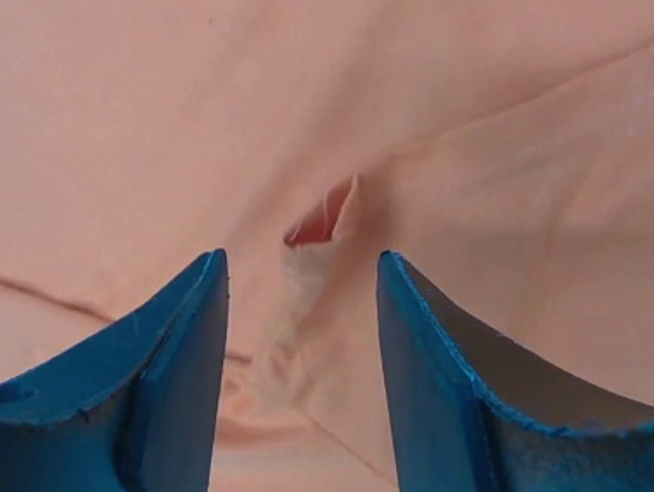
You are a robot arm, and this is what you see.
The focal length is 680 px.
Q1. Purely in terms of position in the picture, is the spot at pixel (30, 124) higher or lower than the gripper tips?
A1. higher

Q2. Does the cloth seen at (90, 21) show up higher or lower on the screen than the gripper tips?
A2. higher

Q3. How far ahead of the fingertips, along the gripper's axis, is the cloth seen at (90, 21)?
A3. ~12.3 centimeters

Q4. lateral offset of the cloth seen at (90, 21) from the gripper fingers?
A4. 7.7 centimeters left

